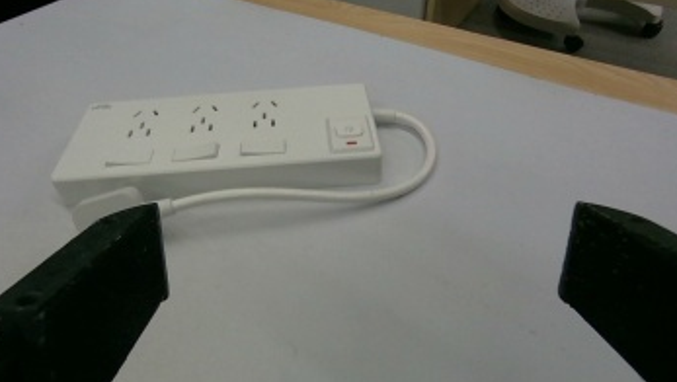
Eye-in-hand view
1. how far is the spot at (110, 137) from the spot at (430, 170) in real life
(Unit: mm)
about 221 millimeters
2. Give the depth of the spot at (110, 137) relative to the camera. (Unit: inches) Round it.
about 11 inches
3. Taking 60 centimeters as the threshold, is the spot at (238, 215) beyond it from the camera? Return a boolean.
false
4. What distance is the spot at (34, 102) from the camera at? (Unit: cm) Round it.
about 36 centimeters
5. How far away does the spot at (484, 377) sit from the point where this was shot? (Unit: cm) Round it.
about 20 centimeters
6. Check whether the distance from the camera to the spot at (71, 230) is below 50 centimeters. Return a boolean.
true
